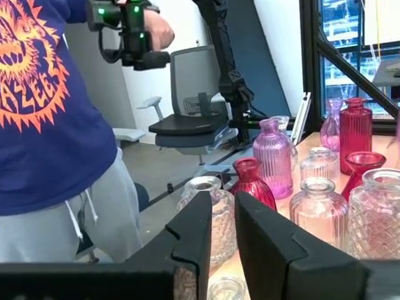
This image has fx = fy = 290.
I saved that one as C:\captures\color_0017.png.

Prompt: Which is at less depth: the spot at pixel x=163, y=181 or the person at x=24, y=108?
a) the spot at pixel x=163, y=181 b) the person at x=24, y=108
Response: b)

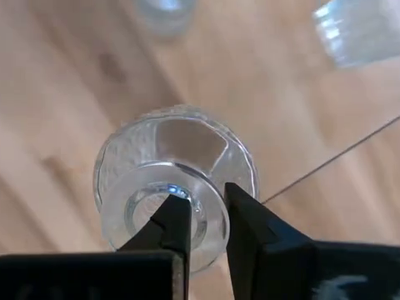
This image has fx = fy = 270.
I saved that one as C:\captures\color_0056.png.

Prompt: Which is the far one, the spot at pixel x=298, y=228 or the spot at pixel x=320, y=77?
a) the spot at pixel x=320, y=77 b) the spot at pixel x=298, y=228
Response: b)

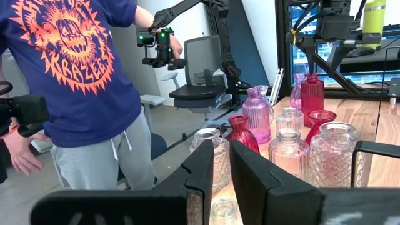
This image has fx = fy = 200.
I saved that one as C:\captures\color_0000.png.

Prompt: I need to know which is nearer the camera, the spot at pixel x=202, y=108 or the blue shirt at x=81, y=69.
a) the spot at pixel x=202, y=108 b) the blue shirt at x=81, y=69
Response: b)

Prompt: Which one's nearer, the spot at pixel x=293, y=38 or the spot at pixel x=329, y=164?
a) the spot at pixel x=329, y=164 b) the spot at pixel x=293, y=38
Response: a)

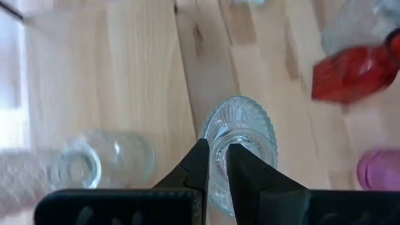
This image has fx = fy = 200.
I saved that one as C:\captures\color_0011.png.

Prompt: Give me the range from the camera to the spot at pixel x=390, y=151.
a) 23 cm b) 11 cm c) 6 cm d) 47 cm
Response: a)

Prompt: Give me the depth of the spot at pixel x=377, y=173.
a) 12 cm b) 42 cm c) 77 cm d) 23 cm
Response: d)

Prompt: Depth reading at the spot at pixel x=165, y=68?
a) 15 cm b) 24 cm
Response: b)

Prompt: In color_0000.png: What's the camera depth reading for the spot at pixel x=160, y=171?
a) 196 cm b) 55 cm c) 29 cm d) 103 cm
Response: a)

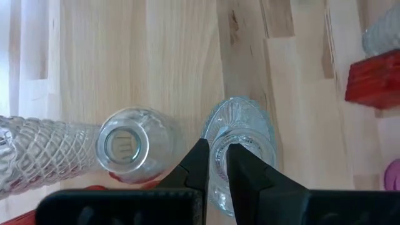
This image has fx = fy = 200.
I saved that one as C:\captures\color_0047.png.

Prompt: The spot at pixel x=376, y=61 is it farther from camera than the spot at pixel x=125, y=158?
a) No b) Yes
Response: b)

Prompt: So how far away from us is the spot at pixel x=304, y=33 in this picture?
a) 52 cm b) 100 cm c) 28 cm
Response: c)

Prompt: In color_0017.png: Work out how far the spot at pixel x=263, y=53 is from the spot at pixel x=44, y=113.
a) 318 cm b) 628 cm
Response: a)

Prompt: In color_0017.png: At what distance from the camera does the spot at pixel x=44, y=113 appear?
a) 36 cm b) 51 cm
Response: b)

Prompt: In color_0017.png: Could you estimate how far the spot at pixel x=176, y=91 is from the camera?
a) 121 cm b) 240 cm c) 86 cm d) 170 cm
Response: b)

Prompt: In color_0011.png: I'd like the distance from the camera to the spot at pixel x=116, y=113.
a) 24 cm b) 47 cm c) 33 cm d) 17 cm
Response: a)

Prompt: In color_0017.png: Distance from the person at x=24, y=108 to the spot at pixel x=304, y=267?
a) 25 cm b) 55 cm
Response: b)

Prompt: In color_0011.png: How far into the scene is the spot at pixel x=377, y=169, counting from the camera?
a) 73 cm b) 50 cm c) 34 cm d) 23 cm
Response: d)

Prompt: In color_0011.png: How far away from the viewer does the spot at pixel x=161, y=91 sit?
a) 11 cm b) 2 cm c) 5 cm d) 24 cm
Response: d)

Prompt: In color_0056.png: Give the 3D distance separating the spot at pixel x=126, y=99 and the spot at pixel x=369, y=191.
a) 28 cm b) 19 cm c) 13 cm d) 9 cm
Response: a)

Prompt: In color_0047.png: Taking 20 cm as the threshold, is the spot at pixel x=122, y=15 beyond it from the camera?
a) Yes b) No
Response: a)

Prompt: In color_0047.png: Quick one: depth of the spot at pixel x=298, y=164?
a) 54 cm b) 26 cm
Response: b)

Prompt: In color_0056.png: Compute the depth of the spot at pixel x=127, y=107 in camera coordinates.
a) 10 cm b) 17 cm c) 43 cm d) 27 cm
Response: d)

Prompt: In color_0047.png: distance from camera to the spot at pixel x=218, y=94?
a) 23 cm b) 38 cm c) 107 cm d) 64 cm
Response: a)

